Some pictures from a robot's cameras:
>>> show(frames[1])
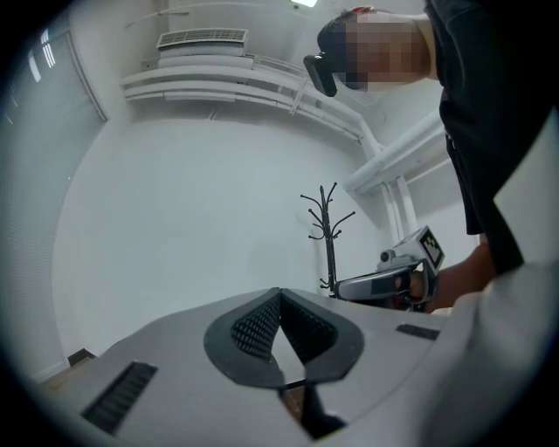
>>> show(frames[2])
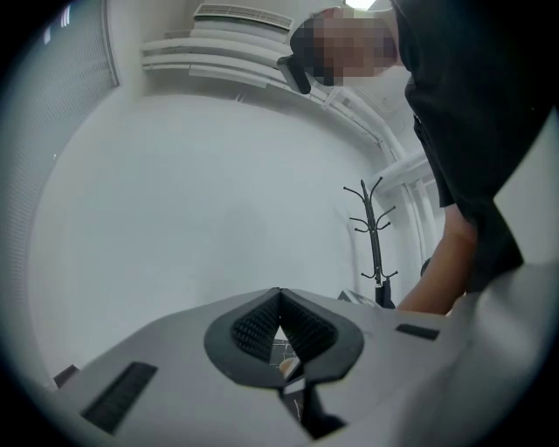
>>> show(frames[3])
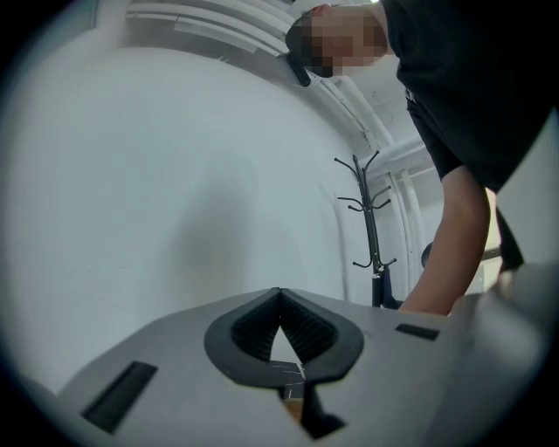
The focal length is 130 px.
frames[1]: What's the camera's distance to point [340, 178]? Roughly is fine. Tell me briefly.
1.51 meters.
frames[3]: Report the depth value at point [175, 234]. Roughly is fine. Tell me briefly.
Somewhere near 0.36 meters.
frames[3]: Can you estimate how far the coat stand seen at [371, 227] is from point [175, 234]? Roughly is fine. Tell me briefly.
Best guess: 0.93 meters.
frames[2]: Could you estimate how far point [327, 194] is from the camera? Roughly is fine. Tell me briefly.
I'd say 1.09 meters.
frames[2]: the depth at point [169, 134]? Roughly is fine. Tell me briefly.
Roughly 0.70 meters.
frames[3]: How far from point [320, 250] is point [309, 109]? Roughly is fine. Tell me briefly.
I get 1.53 meters.
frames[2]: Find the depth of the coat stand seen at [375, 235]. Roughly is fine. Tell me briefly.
I'd say 0.80 meters.
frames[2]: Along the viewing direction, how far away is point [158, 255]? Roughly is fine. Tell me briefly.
Approximately 0.53 meters.
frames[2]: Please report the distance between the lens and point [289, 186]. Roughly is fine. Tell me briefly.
0.95 meters from the camera.
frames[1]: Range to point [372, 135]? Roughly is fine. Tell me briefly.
About 1.11 meters.
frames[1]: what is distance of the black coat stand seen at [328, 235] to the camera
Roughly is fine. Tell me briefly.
The camera is 0.89 meters from the black coat stand seen at [328, 235].
